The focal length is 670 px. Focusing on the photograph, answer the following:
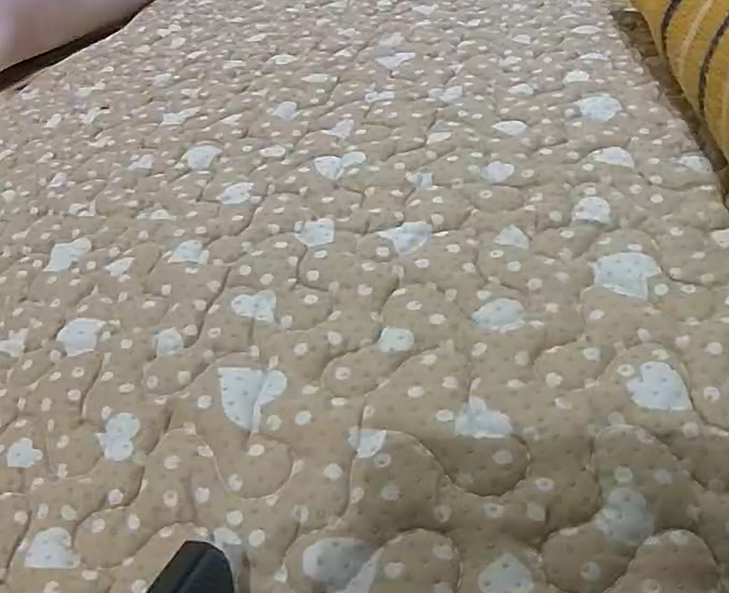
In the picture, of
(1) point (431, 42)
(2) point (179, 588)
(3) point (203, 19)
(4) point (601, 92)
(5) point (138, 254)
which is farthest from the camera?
(3) point (203, 19)

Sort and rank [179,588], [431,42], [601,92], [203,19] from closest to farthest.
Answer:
[179,588]
[601,92]
[431,42]
[203,19]

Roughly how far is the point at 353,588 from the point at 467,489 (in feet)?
0.091

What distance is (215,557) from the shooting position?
4.02 inches

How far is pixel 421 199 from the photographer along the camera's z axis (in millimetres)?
190

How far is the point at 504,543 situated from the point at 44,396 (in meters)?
0.117

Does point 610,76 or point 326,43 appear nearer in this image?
point 610,76

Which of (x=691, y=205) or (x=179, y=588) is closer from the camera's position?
(x=179, y=588)

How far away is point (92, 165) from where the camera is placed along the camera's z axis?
24.7 cm

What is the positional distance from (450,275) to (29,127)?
0.249 metres

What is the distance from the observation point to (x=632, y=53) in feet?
0.858

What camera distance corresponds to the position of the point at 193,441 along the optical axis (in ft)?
0.444

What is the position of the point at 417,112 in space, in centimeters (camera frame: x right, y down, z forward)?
(1.8, -6.7, 23.5)

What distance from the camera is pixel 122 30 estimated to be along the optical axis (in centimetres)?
42.7

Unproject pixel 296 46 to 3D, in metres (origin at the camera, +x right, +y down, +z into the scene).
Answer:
(-0.037, -0.124, 0.315)

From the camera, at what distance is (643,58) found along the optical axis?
255 millimetres

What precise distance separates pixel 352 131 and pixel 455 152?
42 mm

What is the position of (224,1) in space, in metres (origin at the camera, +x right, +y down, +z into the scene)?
(-0.105, -0.206, 0.427)

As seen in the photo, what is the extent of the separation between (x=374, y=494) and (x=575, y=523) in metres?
0.037

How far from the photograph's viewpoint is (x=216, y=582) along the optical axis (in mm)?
100

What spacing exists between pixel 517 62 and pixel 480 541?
0.215 metres

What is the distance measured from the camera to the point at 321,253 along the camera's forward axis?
17.7 cm
